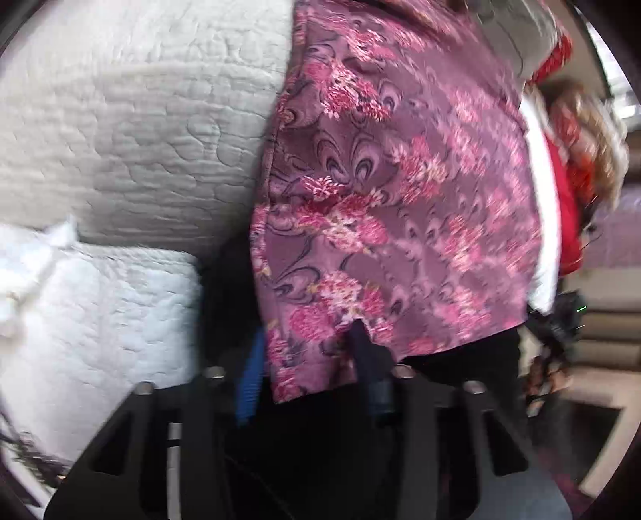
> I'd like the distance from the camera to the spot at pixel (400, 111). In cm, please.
roughly 15.8 centimetres
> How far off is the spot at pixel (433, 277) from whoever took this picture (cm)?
roughly 19.0 centimetres
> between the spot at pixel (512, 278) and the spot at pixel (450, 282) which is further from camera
the spot at pixel (512, 278)
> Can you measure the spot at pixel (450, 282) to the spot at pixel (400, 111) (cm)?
roughly 15.4 centimetres
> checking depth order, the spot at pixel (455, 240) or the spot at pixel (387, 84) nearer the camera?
the spot at pixel (387, 84)
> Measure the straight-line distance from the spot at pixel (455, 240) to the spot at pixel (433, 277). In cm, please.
roughly 5.0 centimetres
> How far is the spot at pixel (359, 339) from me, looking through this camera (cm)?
roughly 10.7 centimetres
